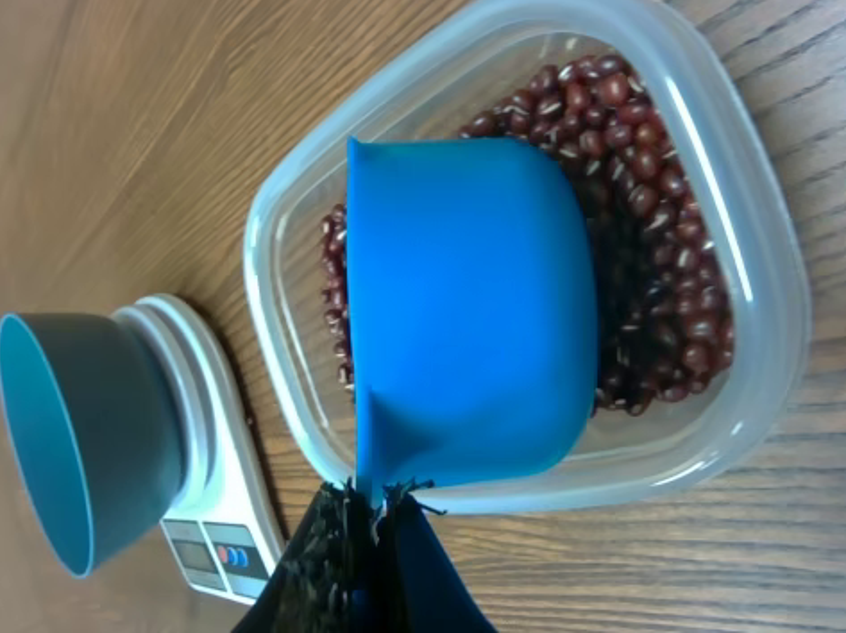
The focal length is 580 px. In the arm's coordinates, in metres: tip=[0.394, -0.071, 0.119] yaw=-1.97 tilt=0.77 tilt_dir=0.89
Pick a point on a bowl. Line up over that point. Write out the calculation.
Bowl: at (646, 455)
Where the gripper would land: (595, 389)
Error right in the picture: about 0.022 m
Error up in the picture: about -0.003 m
Picture right, in the arm's axes = (cos(yaw), sin(yaw)) = (cos(-1.97), sin(-1.97)) = (-0.389, -0.921)
Picture up, in the arm's axes = (-sin(yaw), cos(yaw)) = (0.921, -0.389)
Move = error right * picture right + error up * picture up = 0.022 * (-0.389, -0.921) + (-0.003) * (0.921, -0.389) = (-0.011, -0.019) m
New position = tip + move = (0.394, -0.071) + (-0.011, -0.019) = (0.383, -0.090) m
Distance to move = sqrt((-0.011)^2 + (-0.019)^2) = 0.022 m
Lined up before moving (within 0.02 m)? 0.022 >= 0.02, so no
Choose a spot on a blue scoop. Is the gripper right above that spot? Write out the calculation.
Blue scoop: at (471, 294)
Where the gripper would land: (595, 389)
Error right in the picture: about -0.006 m
Error up in the picture: about 0.032 m
Picture right, in the arm's axes = (cos(yaw), sin(yaw)) = (cos(-1.97), sin(-1.97)) = (-0.389, -0.921)
Picture up, in the arm's axes = (-sin(yaw), cos(yaw)) = (0.921, -0.389)
Move = error right * picture right + error up * picture up = -0.006 * (-0.389, -0.921) + 0.032 * (0.921, -0.389) = (0.032, -0.007) m
New position = tip + move = (0.394, -0.071) + (0.032, -0.007) = (0.426, -0.078) m
Distance to move = sqrt(0.032^2 + (-0.007)^2) = 0.033 m
Lined up (within 0.02 m)? 0.033 >= 0.02, so no
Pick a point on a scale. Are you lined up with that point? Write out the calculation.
Scale: at (220, 526)
Where the gripper would land: (595, 389)
Error right in the picture: about -0.252 m
Error up in the picture: about -0.172 m
Picture right, in the arm's axes = (cos(yaw), sin(yaw)) = (cos(-1.97), sin(-1.97)) = (-0.389, -0.921)
Picture up, in the arm's axes = (-sin(yaw), cos(yaw)) = (0.921, -0.389)
Move = error right * picture right + error up * picture up = -0.252 * (-0.389, -0.921) + (-0.172) * (0.921, -0.389) = (-0.060, 0.299) m
New position = tip + move = (0.394, -0.071) + (-0.060, 0.299) = (0.334, 0.228) m
Distance to move = sqrt((-0.060)^2 + 0.299^2) = 0.305 m
Lined up (within 0.02 m)? 0.305 >= 0.02, so no
